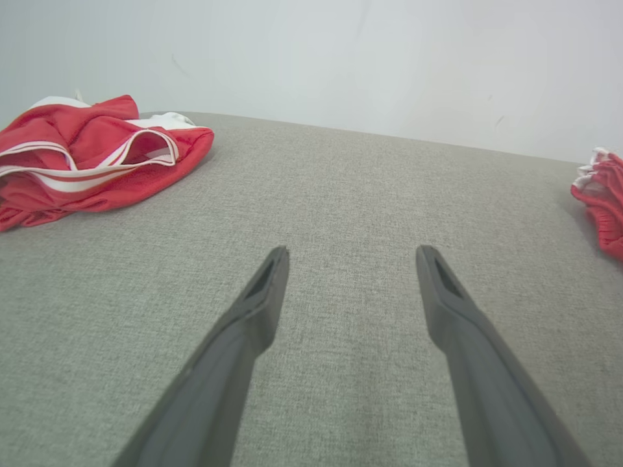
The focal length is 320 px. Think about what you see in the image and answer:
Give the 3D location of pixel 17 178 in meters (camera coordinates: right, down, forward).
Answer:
(-0.215, -0.040, 0.245)

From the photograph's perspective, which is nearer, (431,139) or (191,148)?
(191,148)

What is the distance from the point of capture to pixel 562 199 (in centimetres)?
30.4

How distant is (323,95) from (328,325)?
52.3 cm

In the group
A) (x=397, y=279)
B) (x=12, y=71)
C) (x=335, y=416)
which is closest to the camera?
(x=335, y=416)

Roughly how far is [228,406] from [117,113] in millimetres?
359

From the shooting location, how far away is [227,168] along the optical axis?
0.329 metres

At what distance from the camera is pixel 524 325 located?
18.7cm

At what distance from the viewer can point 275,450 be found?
14.5cm

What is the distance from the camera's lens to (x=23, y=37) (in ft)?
2.068

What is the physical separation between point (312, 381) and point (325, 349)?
0.062ft

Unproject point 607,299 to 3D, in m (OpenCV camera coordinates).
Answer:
(0.218, 0.049, 0.200)

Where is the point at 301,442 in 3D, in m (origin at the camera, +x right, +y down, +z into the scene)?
(-0.005, 0.101, 0.147)

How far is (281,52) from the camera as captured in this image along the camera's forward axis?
57.7 cm

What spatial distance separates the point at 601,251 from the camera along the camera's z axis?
23.7 cm

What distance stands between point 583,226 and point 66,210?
0.454 m

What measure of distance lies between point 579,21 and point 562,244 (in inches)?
18.96

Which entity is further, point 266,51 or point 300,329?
point 266,51

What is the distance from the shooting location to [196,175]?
31.7cm

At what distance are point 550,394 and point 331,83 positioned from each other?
1.902ft

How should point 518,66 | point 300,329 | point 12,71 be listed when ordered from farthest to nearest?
point 12,71 > point 518,66 > point 300,329

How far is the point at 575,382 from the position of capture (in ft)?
0.526

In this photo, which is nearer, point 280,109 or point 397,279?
point 397,279
